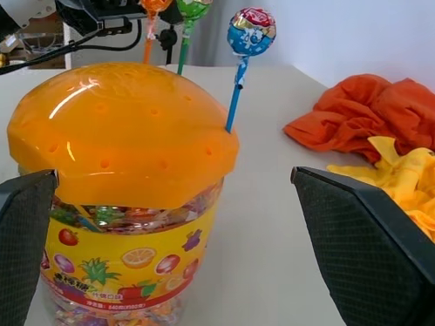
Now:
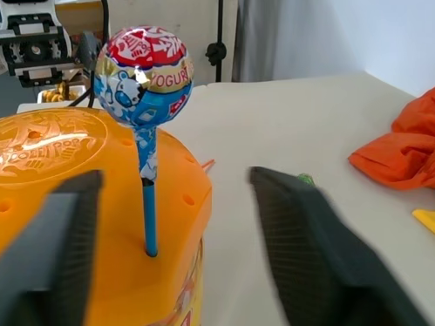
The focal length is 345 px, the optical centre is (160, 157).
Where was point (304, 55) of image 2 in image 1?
hidden
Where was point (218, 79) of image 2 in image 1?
[168, 62]
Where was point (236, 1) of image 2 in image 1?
out of view
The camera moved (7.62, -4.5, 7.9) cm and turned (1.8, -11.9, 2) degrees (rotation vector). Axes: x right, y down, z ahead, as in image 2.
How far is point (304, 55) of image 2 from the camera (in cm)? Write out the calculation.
Match in image 1: hidden, so can't triangulate
Depth by eye ≈ 101.8 cm
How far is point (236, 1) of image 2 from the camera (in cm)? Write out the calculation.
Match in image 1: out of view, so can't triangulate
Depth by eye ≈ 97.6 cm
